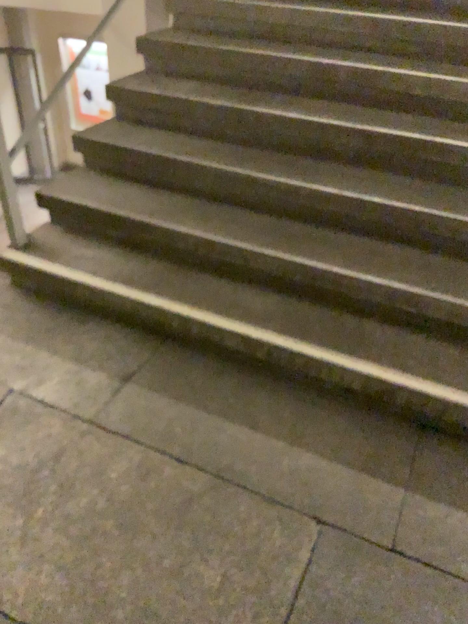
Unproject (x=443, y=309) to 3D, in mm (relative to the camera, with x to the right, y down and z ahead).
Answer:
(711, 14, 1776)

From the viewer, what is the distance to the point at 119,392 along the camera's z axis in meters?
1.79

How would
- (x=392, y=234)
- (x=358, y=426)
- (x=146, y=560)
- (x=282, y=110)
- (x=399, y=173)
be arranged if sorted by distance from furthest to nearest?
1. (x=282, y=110)
2. (x=399, y=173)
3. (x=392, y=234)
4. (x=358, y=426)
5. (x=146, y=560)

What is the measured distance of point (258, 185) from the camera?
2143 mm

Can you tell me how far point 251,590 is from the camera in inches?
50.5

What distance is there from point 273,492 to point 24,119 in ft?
5.58

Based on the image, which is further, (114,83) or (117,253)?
(114,83)

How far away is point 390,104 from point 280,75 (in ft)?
1.73

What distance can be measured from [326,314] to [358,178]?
2.02 ft

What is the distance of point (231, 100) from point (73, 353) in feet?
4.43

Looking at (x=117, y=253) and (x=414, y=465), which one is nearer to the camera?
(x=414, y=465)

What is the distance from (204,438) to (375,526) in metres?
0.55

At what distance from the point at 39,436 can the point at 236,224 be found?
1.08m

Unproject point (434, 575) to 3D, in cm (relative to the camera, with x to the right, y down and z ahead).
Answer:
(51, 68, 133)

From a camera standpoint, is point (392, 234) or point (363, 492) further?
point (392, 234)

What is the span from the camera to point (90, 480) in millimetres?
1505

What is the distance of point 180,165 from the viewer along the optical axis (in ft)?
7.44

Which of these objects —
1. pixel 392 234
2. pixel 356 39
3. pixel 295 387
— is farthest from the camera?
pixel 356 39

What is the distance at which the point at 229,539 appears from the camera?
4.53ft

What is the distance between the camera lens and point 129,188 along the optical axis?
2.39 metres

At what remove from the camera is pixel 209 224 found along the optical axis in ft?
6.97

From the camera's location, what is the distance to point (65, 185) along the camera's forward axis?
2.35m

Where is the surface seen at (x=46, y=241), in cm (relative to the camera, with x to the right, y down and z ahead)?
(-81, -28, 228)
